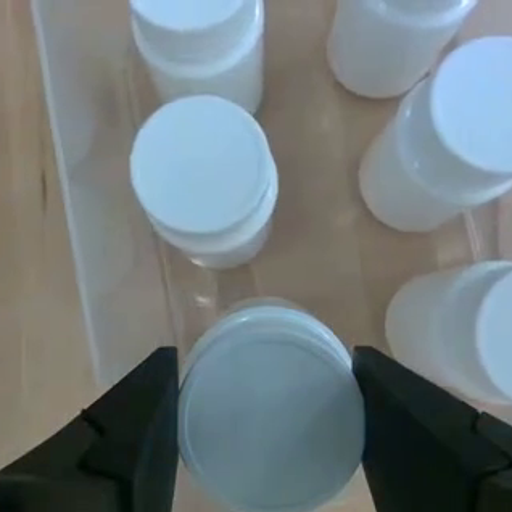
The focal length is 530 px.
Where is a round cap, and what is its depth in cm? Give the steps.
Pixel: (499, 94)
Edges: (500, 37), (500, 173)
Apparent size = 173 - 37 = 136 px
Actual size: about 3.5 cm
Distance from the camera = focal length * actual size / apparent size = 530 * 3.5 / 136 = 13.6 cm
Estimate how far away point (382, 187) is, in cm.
17.8
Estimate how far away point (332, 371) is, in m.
0.096
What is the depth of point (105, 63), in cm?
21.3
